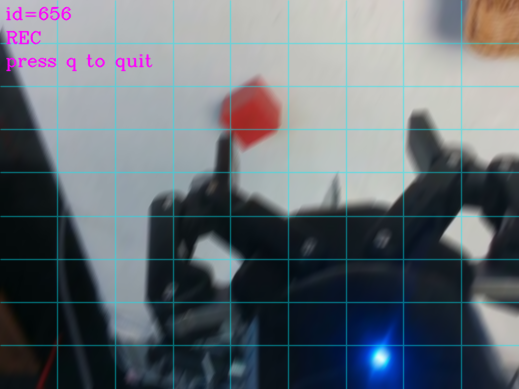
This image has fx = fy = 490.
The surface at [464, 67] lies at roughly 553 mm from the camera.
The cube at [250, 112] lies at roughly 542 mm from the camera.
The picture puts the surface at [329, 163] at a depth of 642 mm.
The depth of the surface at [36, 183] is 1646 mm.
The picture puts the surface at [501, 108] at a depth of 583 mm.
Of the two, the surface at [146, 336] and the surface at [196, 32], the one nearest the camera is the surface at [196, 32].
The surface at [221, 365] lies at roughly 866 mm from the camera.
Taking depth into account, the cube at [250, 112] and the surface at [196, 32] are 104 mm apart.
